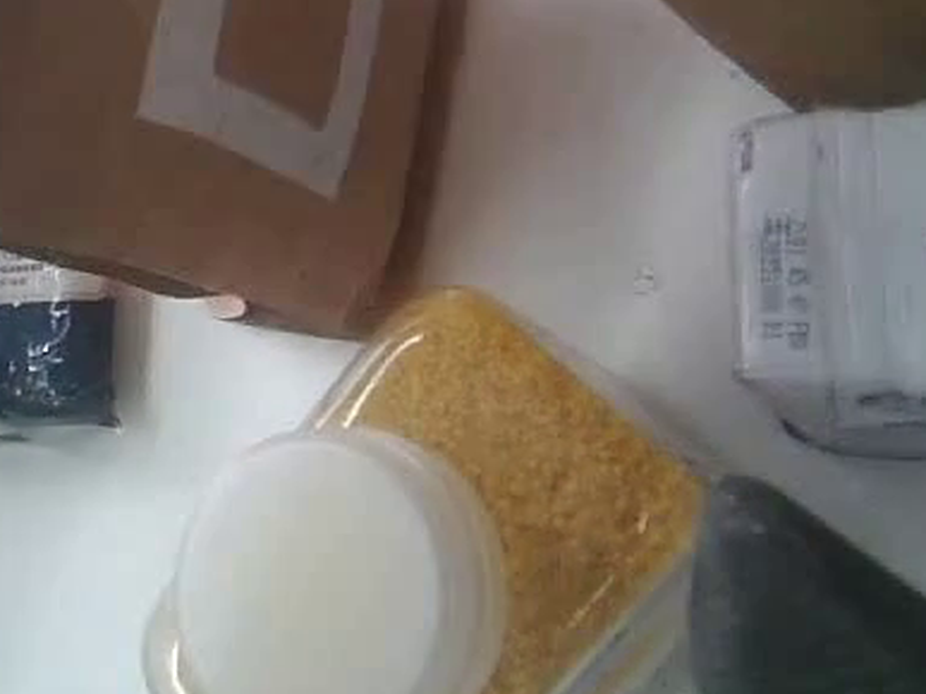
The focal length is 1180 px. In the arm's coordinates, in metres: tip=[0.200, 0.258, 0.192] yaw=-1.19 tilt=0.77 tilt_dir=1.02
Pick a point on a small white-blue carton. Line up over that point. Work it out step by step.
Small white-blue carton: at (884, 274)
Spot straight below the gripper: (390, 542)
Error right in the image ~ 0.052 m
Error up in the image ~ 0.038 m
Image right, in the arm's axes = (cos(yaw), sin(yaw)) = (cos(-1.19), sin(-1.19)) = (0.372, -0.928)
Image up, in the arm's axes = (-sin(yaw), cos(yaw)) = (0.928, 0.372)
Move = error right * image right + error up * image up = 0.052 * (0.372, -0.928) + 0.038 * (0.928, 0.372) = (0.055, -0.034) m
Goal = tip + move = (0.200, 0.258) + (0.055, -0.034) = (0.255, 0.224) m
Distance to move = sqrt(0.055**2 + (-0.034)**2) = 0.065 m
Lined up before moving (within 0.02 m)? 0.065 >= 0.02, so no
